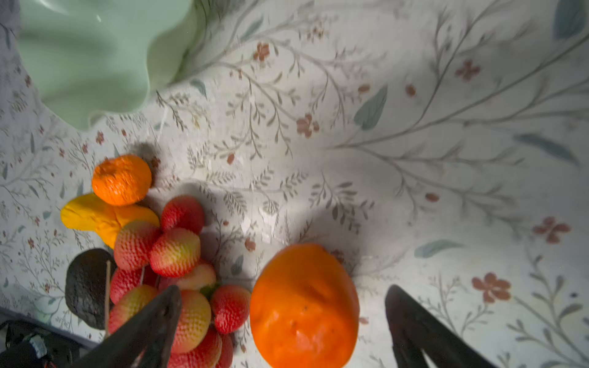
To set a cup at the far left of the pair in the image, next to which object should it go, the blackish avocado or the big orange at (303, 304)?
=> The blackish avocado.
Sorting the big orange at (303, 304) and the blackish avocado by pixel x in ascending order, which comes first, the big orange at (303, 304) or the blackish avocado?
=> The blackish avocado.
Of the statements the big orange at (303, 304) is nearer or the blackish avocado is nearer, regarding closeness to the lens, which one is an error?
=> The blackish avocado is nearer.
